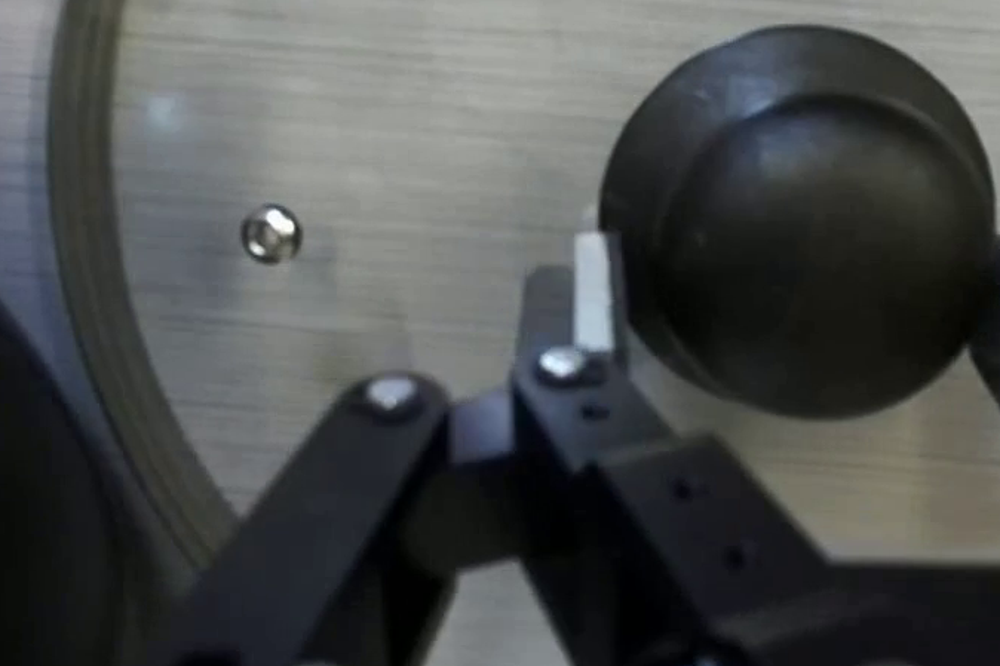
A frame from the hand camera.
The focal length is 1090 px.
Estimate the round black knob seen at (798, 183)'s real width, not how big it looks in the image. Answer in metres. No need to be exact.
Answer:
0.06
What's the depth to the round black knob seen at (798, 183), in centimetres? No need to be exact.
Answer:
15
